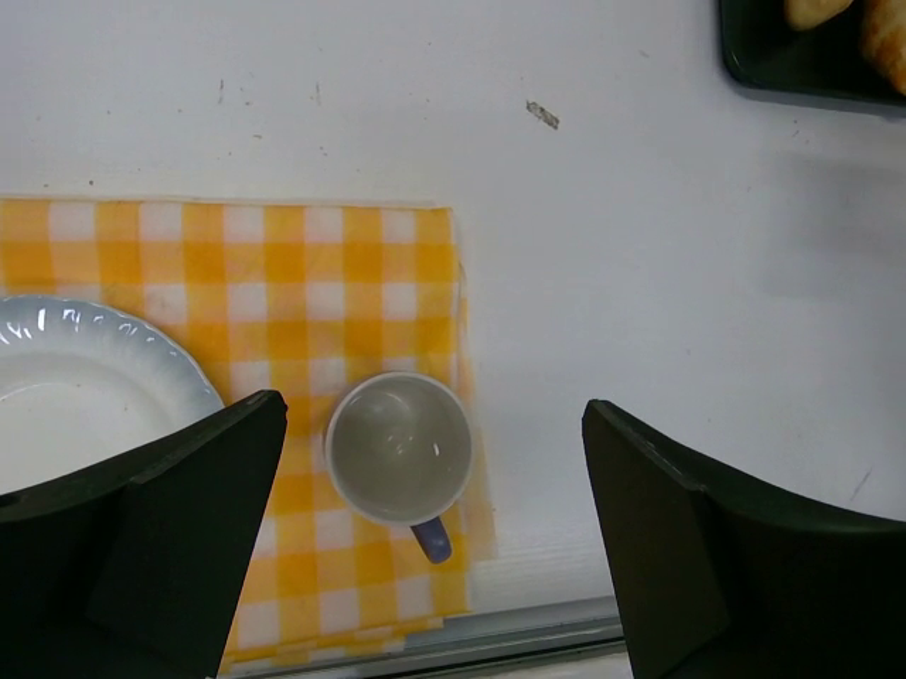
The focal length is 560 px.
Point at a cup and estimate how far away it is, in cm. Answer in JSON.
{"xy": [398, 437], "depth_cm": 36.6}
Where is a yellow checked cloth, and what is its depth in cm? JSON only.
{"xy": [297, 300], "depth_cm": 36.5}
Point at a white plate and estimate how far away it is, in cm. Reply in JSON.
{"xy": [95, 382], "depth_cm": 32.9}
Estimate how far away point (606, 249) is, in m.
0.45
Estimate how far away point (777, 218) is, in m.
0.50
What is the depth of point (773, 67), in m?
0.49
